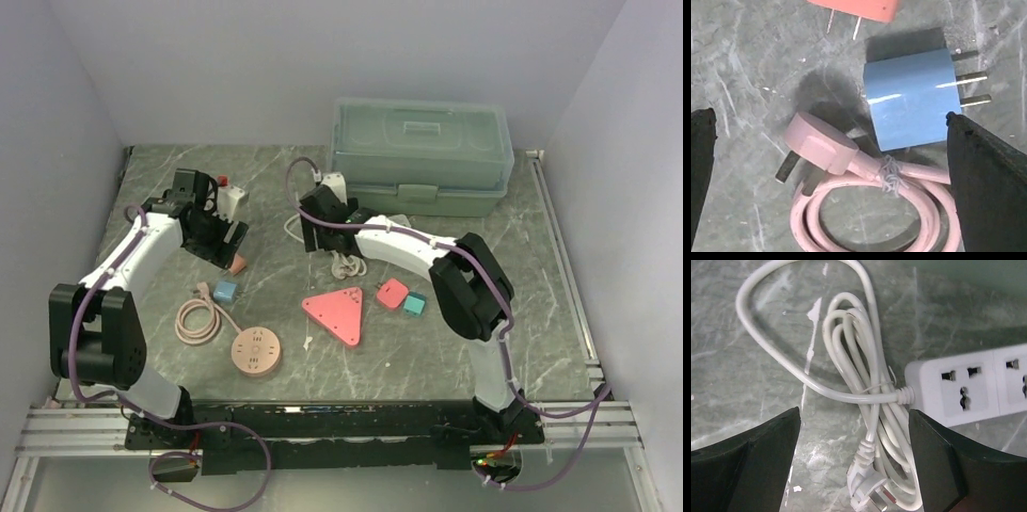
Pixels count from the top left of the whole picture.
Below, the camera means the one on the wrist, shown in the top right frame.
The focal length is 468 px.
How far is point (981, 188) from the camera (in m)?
0.109
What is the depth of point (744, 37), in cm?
23.9
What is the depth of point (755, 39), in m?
0.239
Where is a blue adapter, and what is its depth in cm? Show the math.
Position in the image: (912, 104)
Endpoints: (919, 53), (936, 141)
Size in the image = √((936 - 919)² + (141 - 53)²) = 90 px
Actual size ≈ 4.2 cm
Distance from the camera = focal length × actual size / size in the image = 468 × 4.2 / 90 = 21.8 cm
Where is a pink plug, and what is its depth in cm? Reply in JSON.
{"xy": [822, 144], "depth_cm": 22.1}
